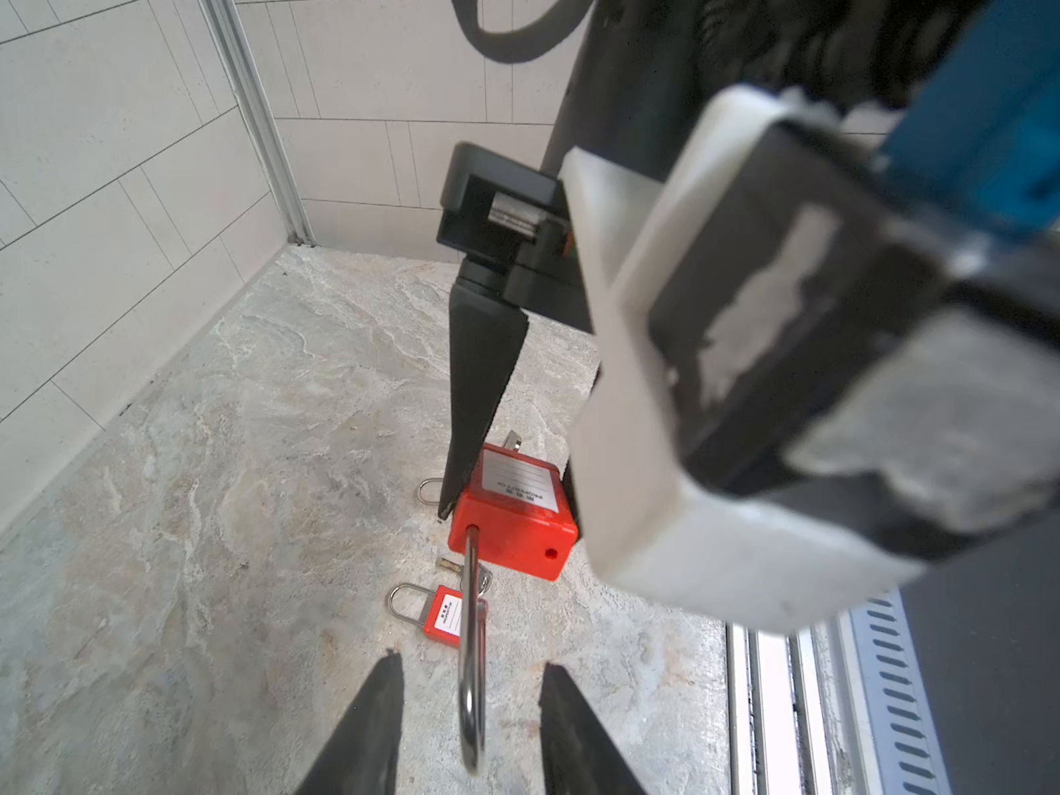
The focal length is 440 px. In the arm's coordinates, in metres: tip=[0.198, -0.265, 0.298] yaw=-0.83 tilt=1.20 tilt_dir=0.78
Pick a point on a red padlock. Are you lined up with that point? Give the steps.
Red padlock: pixel (515, 506)
Going straight down, the gripper lands at: (464, 679)
Offset right in the picture ≈ 0.015 m
Offset up in the picture ≈ 0.047 m
Picture right, in the arm's axes = (cos(yaw), sin(yaw)) = (cos(-0.83), sin(-0.83)) = (0.675, -0.738)
Picture up, in the arm's axes = (-sin(yaw), cos(yaw)) = (0.738, 0.675)
Move = offset right × picture right + offset up × picture up = 0.015 × (0.675, -0.738) + 0.047 × (0.738, 0.675) = (0.045, 0.021) m
Target = tip + move = (0.198, -0.265) + (0.045, 0.021) = (0.243, -0.244) m
Distance to move = √(0.045² + 0.021²) = 0.050 m
Lined up (within 0.02 m)? 0.050 ≥ 0.02, so no
